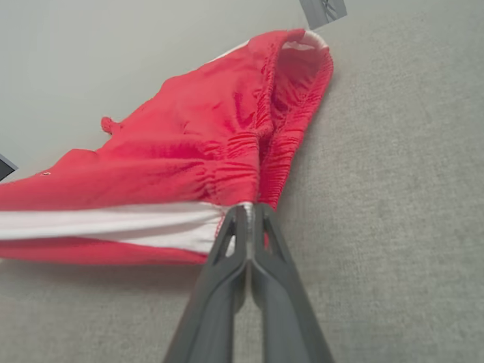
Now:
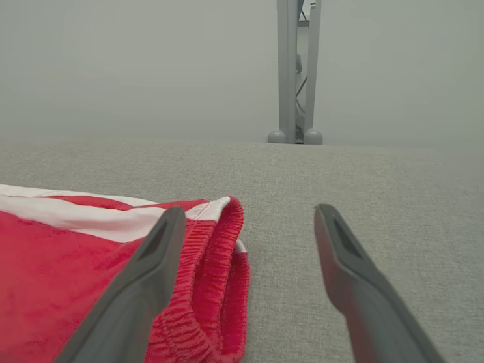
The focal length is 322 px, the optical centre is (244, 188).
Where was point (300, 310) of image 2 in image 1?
[343, 150]
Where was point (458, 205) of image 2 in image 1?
out of view
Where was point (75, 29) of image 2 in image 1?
[95, 28]
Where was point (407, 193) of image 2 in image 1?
[456, 4]
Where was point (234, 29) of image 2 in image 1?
out of view
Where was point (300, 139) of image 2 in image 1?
hidden
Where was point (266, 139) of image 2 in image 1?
hidden
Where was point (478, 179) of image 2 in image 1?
out of view
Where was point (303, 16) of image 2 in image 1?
out of view
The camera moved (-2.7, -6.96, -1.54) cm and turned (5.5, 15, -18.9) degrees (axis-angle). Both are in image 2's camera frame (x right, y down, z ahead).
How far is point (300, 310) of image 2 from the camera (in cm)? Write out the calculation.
Same point in image 1: (343, 150)
Lens distortion: small
Corrected for the turn = (343, 150) rotated by (-5.5, -15, 18.9) degrees = (259, 201)
Shift in y = 201 − 310 = -109 px
Pixels from centre = 201 − 188 = 13 px
Depth = (focal length × move down − pixels from centre × move ahead) / shift = (322 × (-6.96) − 13 × (-1.54)) / (-109) = (-2241.12 − (-20.02)) / (-109) = -2221.1 / (-109) = 20.4 cm
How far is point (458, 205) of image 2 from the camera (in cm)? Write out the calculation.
Same point in image 1: out of view, so can't triangulate
Depth by eye ≈ 27.8 cm
